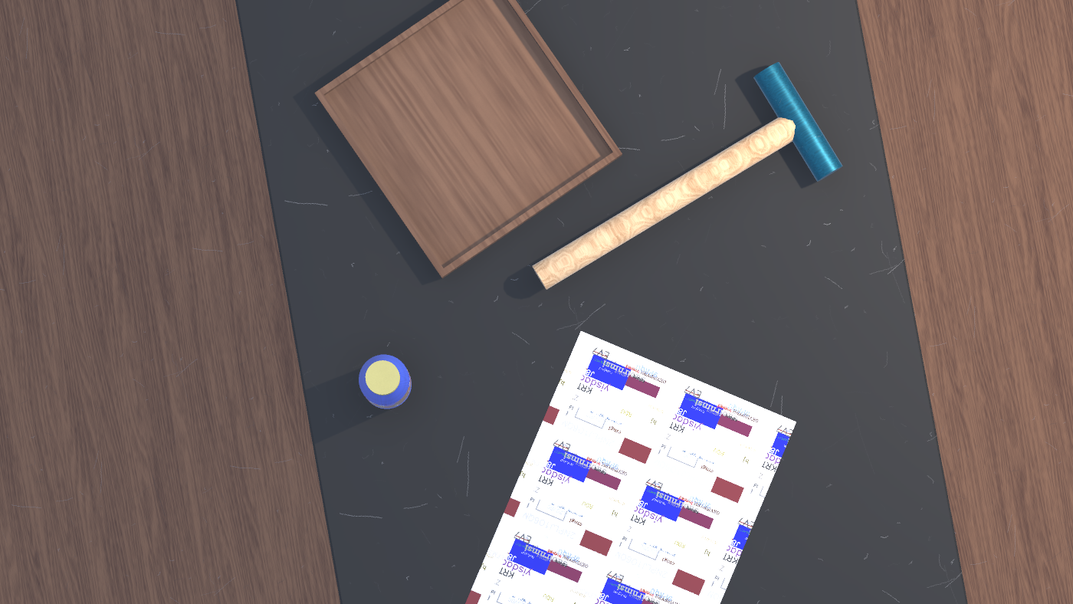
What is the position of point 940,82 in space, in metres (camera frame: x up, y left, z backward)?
(0.230, -0.422, -4.827)

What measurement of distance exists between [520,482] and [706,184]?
1.034ft

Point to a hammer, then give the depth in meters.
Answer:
(705, 177), 4.135 meters

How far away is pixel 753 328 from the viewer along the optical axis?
415.0 centimetres

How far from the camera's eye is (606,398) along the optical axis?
4.146 meters

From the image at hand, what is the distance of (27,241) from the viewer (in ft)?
15.807

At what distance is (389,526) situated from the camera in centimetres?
413.9

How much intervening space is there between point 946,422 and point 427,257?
33.42 inches

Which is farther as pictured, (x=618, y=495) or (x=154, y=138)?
(x=154, y=138)

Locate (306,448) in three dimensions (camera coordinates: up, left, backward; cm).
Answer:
(-15.3, 23.9, -480.2)

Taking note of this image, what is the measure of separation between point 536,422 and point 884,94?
83.8cm

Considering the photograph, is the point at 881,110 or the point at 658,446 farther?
the point at 881,110

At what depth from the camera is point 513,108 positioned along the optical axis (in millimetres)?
4162

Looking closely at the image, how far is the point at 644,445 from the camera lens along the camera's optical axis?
4143 mm

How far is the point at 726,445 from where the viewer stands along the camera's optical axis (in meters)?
4.143

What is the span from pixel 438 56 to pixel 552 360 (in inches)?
11.56

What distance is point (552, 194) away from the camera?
414.6 centimetres

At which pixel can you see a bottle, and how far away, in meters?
[385, 381], 4.039 meters
